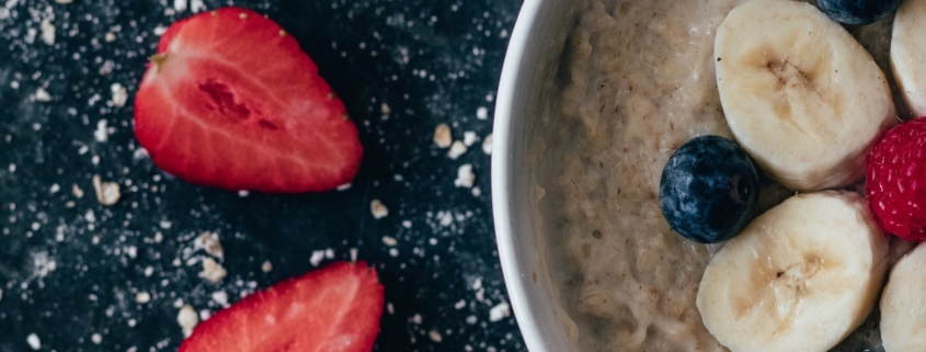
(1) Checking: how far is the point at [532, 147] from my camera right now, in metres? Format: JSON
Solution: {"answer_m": 0.225}
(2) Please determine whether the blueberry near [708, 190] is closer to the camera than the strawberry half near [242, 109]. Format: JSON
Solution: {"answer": true}
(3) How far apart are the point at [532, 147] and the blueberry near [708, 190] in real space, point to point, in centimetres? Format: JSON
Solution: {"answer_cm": 2.6}
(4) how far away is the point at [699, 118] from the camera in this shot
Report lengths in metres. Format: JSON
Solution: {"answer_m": 0.221}
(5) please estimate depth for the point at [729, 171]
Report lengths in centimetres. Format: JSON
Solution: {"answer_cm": 21.2}
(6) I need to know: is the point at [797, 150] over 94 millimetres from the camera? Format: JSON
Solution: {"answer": true}
